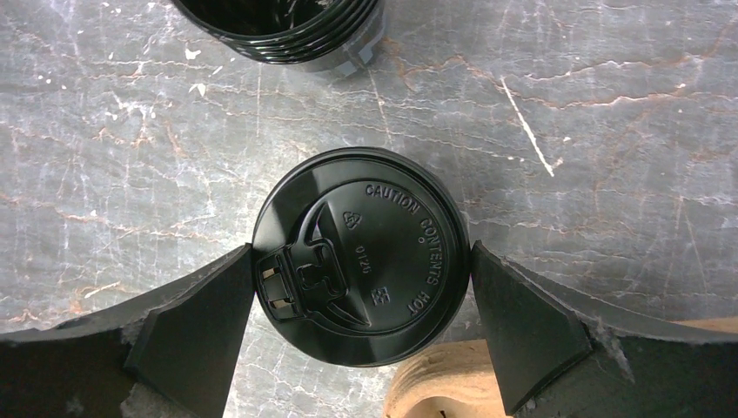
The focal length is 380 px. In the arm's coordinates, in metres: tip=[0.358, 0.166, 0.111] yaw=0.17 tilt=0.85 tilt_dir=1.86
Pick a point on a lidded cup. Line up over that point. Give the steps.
Lidded cup: at (361, 266)
Going straight down, the gripper lands at: (363, 252)
Error right in the image ≈ 0.001 m
Error up in the image ≈ -0.004 m
Image right, in the arm's axes = (cos(yaw), sin(yaw)) = (cos(0.17), sin(0.17)) = (0.986, 0.169)
Image up, in the arm's axes = (-sin(yaw), cos(yaw)) = (-0.169, 0.986)
Move = error right × image right + error up × image up = 0.001 × (0.986, 0.169) + (-0.004) × (-0.169, 0.986) = (0.002, -0.004) m
Target = tip + move = (0.358, 0.166) + (0.002, -0.004) = (0.360, 0.162) m
Distance to move = √(0.002² + (-0.004)²) = 0.004 m
Lined up before moving (within 0.02 m)? 0.004 < 0.02, so yes
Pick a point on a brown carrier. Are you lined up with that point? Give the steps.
Brown carrier: at (435, 383)
Going straight down, the gripper lands at: (363, 252)
Error right in the image ≈ 0.030 m
Error up in the image ≈ -0.066 m
Image right, in the arm's axes = (cos(yaw), sin(yaw)) = (cos(0.17), sin(0.17)) = (0.986, 0.169)
Image up, in the arm's axes = (-sin(yaw), cos(yaw)) = (-0.169, 0.986)
Move = error right × image right + error up × image up = 0.030 × (0.986, 0.169) + (-0.066) × (-0.169, 0.986) = (0.041, -0.060) m
Target = tip + move = (0.358, 0.166) + (0.041, -0.060) = (0.399, 0.106) m
Distance to move = √(0.041² + (-0.060)²) = 0.073 m
Lined up (within 0.02 m)? 0.073 ≥ 0.02, so no
